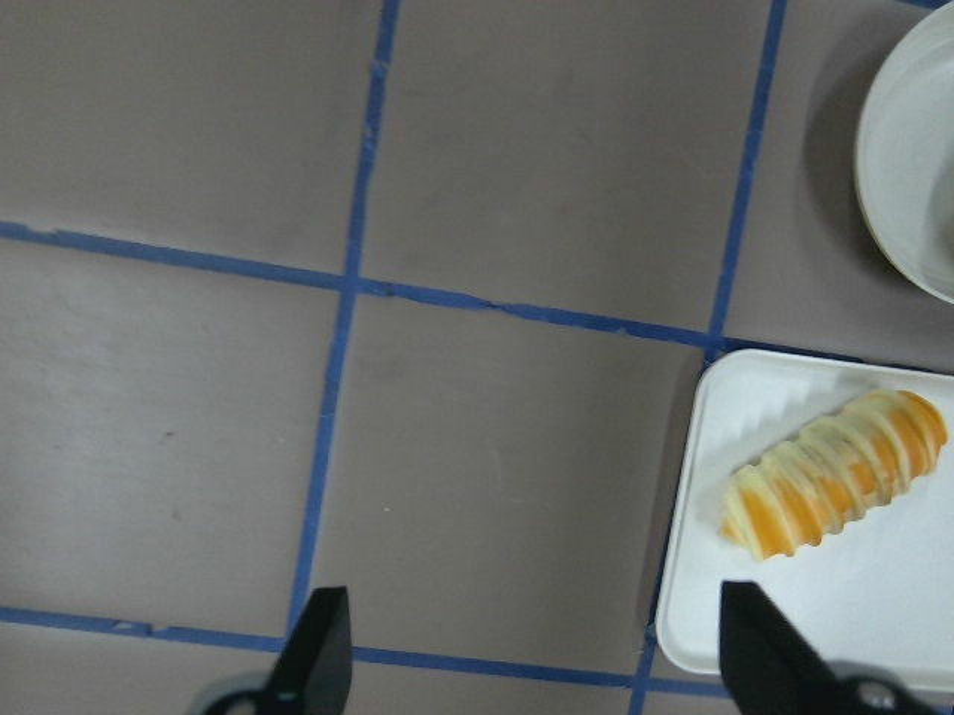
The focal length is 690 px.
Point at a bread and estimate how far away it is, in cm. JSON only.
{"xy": [850, 461], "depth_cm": 42.0}
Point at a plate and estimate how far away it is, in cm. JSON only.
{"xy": [869, 592], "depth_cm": 47.4}
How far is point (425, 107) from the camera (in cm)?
41.5
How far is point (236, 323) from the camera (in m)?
0.421
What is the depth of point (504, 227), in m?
0.428
